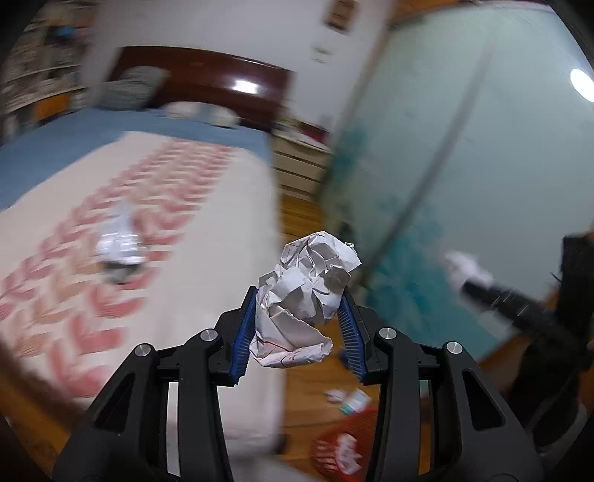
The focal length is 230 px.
> Roughly how far is the spot at column 268, row 428 from the spot at column 379, row 229 in the actual scene?
Options: 113.4 cm | 171.6 cm
113.4 cm
> Is the distance from the camera to the spot at column 207, row 88 smaller than the distance from the camera to the spot at column 276, row 313?
Options: Yes | No
No
> Depth-wise, the spot at column 379, row 229 or the spot at column 275, row 257: which comes first?
Options: the spot at column 275, row 257 | the spot at column 379, row 229
the spot at column 275, row 257
